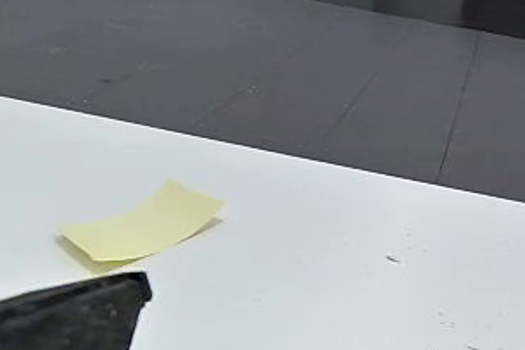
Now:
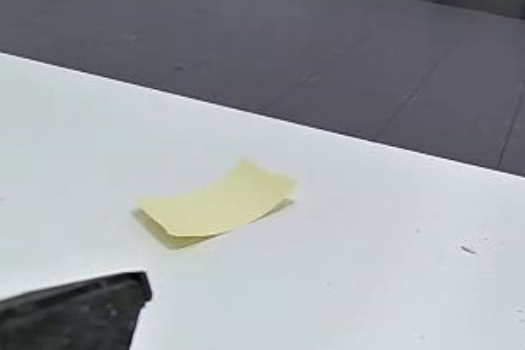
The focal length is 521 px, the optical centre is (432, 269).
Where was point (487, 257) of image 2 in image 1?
[416, 266]
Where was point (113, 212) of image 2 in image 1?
[37, 239]
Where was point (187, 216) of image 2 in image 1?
[112, 241]
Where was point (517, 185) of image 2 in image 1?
[444, 195]
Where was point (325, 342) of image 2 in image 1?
out of view
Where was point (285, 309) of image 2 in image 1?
[218, 326]
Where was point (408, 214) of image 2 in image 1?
[339, 228]
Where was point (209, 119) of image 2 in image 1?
[136, 140]
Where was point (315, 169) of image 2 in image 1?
[246, 187]
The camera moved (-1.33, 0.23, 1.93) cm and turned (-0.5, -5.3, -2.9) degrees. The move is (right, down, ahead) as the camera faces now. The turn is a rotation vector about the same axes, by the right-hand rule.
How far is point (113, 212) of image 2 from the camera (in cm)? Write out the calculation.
In image 1: (37, 239)
Lens distortion: small
Without the rotation = (37, 239) rotated by (0.5, 5.3, 2.9) degrees = (110, 219)
Disparity in y = 219 - 212 = 7 px, too small to triangulate
Depth ≈ 32.0 cm
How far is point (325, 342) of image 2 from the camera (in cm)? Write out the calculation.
In image 1: out of view, so can't triangulate
Depth ≈ 25.4 cm
